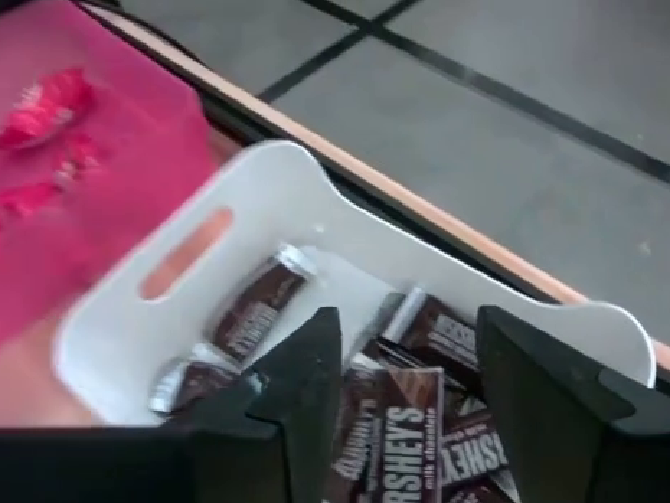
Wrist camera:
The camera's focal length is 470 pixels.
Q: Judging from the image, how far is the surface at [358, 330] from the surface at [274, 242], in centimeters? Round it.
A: Estimated: 7 cm.
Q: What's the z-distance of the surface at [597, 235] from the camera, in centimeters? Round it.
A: Approximately 123 cm.
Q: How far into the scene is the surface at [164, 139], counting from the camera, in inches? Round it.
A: It's about 11 in away.
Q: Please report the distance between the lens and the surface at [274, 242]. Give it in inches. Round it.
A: Around 10 in.
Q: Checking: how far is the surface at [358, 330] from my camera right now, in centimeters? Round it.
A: Looks like 25 cm.
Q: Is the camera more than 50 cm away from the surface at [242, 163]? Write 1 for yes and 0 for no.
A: 0
